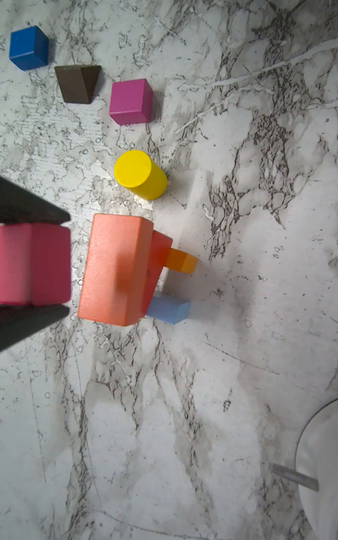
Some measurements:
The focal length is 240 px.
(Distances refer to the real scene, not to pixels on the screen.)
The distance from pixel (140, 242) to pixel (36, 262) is 57 mm.
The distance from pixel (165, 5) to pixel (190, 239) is 220 mm.
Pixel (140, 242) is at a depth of 133 mm.
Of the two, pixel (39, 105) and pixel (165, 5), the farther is pixel (39, 105).
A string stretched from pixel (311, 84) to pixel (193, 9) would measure 126 mm.
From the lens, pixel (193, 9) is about 211 mm away.
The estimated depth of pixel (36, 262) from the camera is 85 mm.
